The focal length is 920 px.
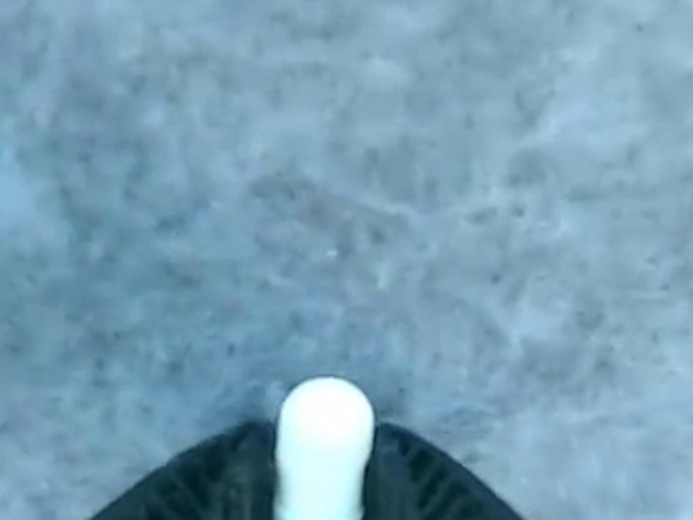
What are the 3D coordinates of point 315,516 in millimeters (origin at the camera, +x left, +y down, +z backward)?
(4, 31, -112)

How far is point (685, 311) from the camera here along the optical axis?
0.354 ft

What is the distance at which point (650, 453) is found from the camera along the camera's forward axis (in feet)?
0.379

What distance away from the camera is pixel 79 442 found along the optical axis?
11.6 cm

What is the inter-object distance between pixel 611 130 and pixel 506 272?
0.020 m

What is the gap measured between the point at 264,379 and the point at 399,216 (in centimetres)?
2.6

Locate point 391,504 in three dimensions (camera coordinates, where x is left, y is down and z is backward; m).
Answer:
(-0.005, 0.028, -0.105)

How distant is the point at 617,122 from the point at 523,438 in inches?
1.60

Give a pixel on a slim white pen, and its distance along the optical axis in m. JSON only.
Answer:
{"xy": [325, 412], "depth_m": 0.109}

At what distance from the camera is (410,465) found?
0.355 feet

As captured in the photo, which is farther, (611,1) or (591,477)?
(591,477)

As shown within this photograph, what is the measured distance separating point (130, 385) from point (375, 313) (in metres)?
0.031

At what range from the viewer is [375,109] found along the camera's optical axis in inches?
3.92

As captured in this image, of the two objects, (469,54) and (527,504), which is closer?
(469,54)

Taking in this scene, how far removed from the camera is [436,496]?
103 millimetres

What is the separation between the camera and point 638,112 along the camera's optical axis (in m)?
0.099

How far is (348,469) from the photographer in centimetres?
11.0
